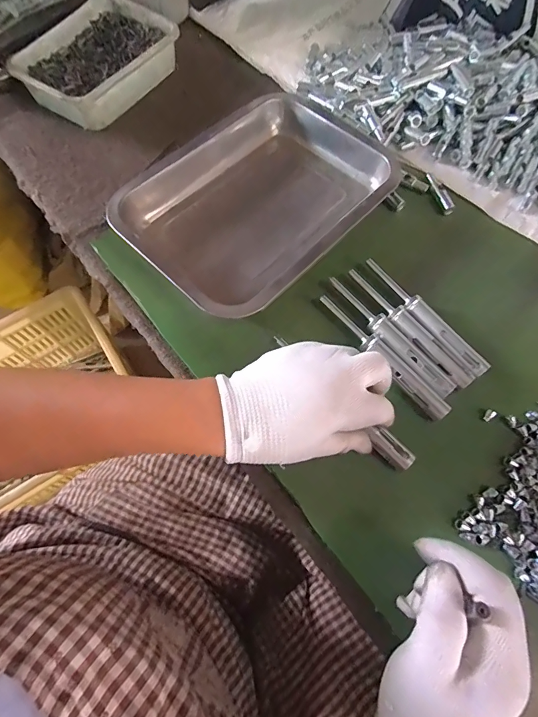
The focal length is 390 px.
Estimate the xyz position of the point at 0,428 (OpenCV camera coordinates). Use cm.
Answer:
(-17.9, 4.7, 26.1)

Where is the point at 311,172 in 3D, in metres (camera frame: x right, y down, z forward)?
(0.047, -0.204, 0.429)

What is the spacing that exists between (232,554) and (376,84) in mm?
549

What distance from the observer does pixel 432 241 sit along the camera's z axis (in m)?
0.395

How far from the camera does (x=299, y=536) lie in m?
0.298

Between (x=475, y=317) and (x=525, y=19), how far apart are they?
15.62 inches

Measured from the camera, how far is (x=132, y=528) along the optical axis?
39.6 centimetres

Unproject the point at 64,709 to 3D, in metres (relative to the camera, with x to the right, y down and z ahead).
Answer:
(-0.082, 0.141, 0.157)

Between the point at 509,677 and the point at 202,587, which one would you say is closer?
the point at 509,677

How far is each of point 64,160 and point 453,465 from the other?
20.04 inches

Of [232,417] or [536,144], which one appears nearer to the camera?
[232,417]

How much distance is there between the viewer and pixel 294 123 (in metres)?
0.441

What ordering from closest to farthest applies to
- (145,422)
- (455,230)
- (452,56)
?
(145,422), (455,230), (452,56)

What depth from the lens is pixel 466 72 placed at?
43.5 centimetres

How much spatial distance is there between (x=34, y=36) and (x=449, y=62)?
48.7 centimetres

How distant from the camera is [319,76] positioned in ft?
1.584

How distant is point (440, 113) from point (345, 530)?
44.1 centimetres

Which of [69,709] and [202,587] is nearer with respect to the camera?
[69,709]

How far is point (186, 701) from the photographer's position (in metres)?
0.190

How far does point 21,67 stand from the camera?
45.1cm

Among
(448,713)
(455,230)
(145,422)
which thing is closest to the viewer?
(448,713)

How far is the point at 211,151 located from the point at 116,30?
25.5 cm

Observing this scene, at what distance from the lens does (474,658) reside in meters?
0.198
